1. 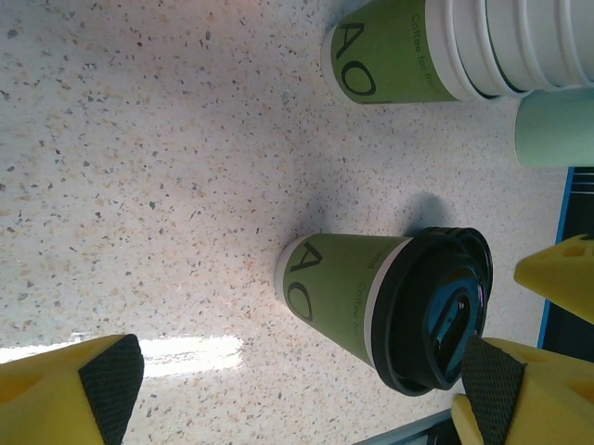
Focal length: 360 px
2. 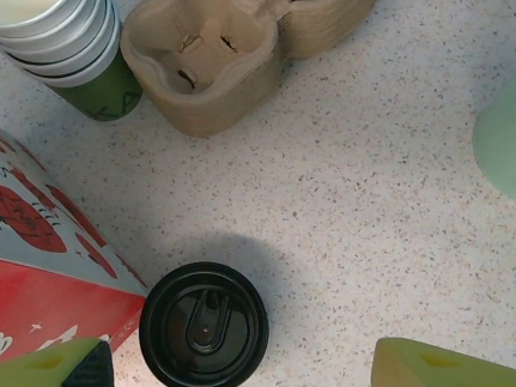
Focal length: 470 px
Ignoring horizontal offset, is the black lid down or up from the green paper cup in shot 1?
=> down
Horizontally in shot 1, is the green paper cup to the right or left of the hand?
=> right
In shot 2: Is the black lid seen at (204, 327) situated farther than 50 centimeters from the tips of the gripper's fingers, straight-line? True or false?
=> False
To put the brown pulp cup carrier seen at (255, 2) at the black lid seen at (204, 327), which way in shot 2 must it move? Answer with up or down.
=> down
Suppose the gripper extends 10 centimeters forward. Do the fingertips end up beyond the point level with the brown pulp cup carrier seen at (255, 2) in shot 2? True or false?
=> False
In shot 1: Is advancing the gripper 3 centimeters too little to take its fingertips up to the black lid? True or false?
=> True
